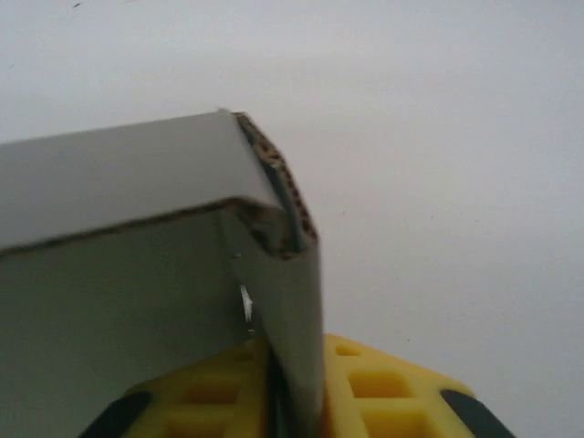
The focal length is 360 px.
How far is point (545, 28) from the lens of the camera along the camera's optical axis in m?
0.25

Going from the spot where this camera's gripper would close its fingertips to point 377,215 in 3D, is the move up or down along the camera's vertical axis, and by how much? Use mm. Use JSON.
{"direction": "up", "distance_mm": 37}

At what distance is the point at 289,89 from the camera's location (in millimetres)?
234

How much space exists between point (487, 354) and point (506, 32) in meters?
0.23

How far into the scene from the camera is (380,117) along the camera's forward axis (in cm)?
22.3

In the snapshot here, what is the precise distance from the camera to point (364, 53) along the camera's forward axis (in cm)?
24.8

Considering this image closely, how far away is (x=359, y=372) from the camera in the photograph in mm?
71

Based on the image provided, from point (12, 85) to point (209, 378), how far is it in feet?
0.88

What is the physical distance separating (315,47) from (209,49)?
0.246 feet

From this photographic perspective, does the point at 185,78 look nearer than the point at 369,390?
No

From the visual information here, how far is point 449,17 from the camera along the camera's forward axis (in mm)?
262

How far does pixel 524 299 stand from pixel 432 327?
49mm

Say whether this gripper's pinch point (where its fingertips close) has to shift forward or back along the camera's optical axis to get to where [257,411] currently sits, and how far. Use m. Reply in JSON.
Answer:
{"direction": "back", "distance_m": 0.035}

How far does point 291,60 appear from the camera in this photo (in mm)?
246

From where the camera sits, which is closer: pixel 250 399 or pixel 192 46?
pixel 250 399

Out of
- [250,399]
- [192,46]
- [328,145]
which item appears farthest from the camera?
[192,46]

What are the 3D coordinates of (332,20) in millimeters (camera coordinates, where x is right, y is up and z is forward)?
(29, 147, 263)

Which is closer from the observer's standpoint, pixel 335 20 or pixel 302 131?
pixel 302 131

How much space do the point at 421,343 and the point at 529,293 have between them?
6.2 cm

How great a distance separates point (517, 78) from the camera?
23.5 cm

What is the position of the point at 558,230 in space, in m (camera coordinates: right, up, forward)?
(0.141, -0.006, 0.188)

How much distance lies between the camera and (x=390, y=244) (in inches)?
7.34

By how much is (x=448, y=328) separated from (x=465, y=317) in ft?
0.03

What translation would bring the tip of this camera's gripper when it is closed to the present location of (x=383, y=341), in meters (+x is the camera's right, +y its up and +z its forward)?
(0.041, -0.022, 0.072)

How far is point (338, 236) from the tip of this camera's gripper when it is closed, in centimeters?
10.1

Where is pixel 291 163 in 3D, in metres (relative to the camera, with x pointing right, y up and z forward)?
(-0.001, 0.032, 0.209)

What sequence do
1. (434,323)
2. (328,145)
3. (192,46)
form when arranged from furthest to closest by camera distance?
(192,46), (328,145), (434,323)
